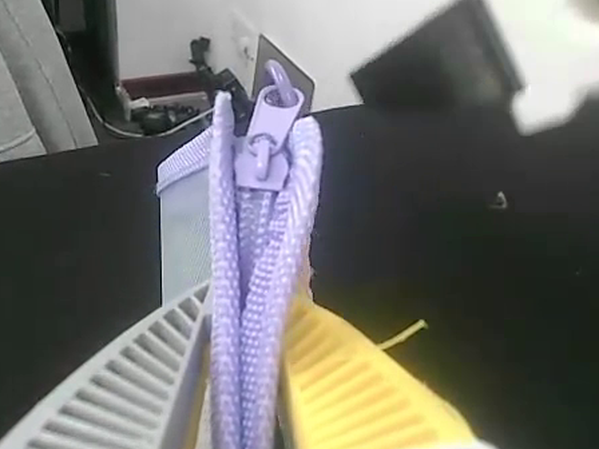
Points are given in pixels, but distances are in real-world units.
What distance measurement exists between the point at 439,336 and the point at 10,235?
312mm

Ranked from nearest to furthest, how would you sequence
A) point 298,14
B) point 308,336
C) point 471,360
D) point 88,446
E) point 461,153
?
1. point 88,446
2. point 308,336
3. point 471,360
4. point 461,153
5. point 298,14

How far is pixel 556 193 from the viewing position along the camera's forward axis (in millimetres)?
553

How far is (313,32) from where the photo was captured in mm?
1178

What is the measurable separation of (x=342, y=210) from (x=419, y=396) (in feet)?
1.35

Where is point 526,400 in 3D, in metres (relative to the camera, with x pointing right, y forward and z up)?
(0.138, 0.381, -0.107)

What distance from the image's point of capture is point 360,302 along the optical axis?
1.406 ft

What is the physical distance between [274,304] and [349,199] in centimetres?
41.4

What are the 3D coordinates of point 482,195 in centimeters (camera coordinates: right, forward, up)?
(16.2, 54.0, 2.6)

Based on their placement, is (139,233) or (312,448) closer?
(312,448)

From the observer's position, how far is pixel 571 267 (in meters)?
0.48

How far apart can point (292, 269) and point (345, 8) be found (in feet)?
3.45

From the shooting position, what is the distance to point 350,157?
1.864ft

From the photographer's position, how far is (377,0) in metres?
1.00

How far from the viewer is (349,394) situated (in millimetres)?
100

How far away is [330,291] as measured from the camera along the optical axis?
1.423 ft

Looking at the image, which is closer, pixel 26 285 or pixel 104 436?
pixel 104 436
